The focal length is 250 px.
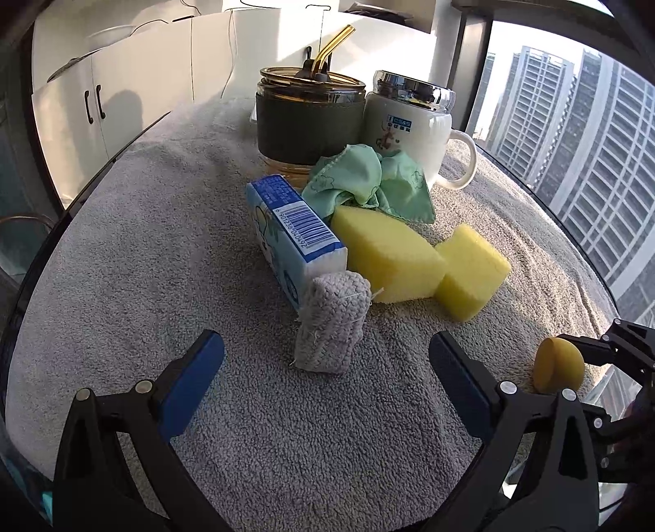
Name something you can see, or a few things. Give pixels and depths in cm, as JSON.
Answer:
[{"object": "barcode", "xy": [293, 229], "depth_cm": 11.3}]

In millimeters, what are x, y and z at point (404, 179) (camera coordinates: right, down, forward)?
(57, -59, 168)

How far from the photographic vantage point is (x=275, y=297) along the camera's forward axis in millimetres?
149

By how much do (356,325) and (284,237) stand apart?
0.166ft

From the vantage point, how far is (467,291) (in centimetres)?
13.5

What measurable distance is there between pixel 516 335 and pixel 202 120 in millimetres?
565

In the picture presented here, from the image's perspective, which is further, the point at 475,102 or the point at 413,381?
the point at 475,102

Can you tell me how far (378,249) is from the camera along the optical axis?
0.405 feet

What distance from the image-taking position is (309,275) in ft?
0.334

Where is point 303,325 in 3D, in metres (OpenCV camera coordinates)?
(-0.009, 0.028, 0.107)

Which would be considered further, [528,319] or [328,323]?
[528,319]

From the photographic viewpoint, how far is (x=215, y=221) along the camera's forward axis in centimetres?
19.1

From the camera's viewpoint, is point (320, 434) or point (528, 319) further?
point (528, 319)

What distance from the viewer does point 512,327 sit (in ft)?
0.483

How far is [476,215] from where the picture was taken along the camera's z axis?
9.64 inches

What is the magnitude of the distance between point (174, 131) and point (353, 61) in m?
0.575

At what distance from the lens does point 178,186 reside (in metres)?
0.225
